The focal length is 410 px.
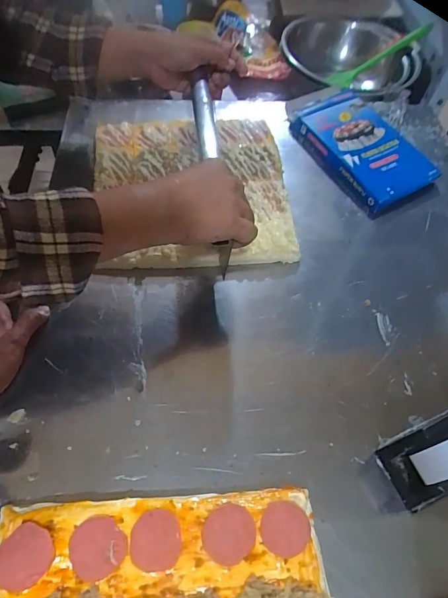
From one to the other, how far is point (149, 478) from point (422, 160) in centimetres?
55.5

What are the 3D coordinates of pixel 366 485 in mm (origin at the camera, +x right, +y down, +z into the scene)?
(133, 173, 378)

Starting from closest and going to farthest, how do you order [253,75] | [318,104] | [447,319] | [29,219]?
[29,219] < [447,319] < [318,104] < [253,75]

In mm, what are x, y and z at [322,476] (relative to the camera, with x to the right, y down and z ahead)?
(93, 167, 381)

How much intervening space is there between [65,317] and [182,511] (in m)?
0.237

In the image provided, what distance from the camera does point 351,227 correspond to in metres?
0.549

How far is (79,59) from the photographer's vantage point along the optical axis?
0.512 m

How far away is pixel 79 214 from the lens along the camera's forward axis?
30.9 cm

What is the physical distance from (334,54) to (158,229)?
70.6cm

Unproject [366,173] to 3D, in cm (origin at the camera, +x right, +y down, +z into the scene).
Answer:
(20.4, -18.0, 58.2)

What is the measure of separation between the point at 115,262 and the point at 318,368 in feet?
0.851

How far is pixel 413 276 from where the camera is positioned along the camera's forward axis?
51.8 cm

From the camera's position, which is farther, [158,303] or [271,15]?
[271,15]

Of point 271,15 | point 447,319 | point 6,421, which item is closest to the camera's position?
point 6,421

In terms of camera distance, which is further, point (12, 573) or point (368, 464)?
point (368, 464)

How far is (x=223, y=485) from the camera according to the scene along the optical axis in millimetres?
370

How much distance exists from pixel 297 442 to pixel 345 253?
0.252 metres

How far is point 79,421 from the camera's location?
15.24 inches

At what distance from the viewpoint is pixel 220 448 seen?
0.386 m

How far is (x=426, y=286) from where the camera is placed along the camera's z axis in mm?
509

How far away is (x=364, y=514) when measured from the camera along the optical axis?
36.5 centimetres

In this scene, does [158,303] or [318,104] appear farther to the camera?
[318,104]

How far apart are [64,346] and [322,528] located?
303mm
